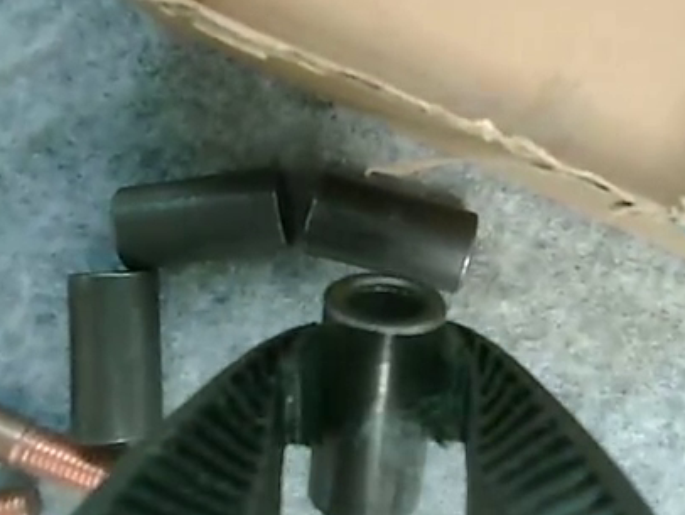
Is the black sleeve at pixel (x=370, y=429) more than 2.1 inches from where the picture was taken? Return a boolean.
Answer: true
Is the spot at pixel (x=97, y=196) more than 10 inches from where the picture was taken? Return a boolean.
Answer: false
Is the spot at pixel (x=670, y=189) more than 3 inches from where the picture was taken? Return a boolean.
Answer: true
